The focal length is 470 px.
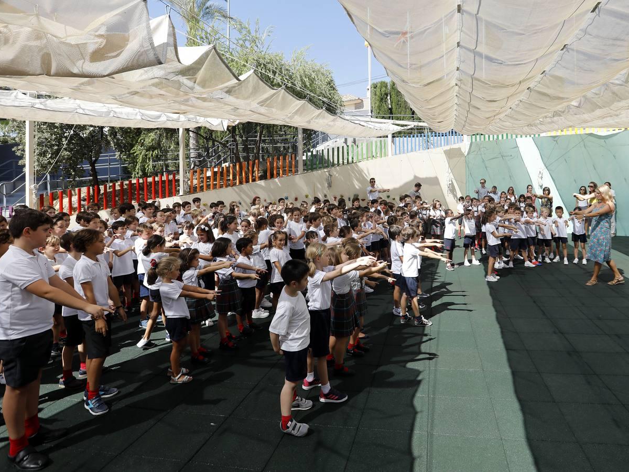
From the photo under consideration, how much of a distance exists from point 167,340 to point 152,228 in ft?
5.19

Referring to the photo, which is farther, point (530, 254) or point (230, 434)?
point (530, 254)

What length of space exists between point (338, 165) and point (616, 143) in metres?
9.56

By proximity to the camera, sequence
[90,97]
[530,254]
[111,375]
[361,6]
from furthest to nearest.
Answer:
[530,254] > [90,97] > [111,375] > [361,6]

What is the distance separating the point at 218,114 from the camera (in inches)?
310

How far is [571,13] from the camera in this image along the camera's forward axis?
2.83m

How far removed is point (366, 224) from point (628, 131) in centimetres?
1095

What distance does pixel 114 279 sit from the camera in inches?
252

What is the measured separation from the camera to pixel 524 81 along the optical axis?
480cm

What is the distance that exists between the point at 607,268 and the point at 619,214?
6298mm

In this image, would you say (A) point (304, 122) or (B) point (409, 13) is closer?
(B) point (409, 13)

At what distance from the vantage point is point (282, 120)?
887 cm

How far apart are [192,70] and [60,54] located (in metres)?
1.91

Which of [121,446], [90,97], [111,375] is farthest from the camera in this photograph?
[90,97]

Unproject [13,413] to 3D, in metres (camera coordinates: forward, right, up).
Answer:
(3.12, -1.98, -1.17)

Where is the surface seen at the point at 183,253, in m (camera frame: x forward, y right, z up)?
(4.94, -1.37, -0.18)

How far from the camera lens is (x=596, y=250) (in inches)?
323

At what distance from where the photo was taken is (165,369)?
4.81 meters

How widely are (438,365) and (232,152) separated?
52.6ft

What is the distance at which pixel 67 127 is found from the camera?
55.3 feet

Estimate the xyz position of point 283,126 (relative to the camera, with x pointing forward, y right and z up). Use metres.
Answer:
(20.01, -1.32, 4.66)

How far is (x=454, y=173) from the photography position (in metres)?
19.7
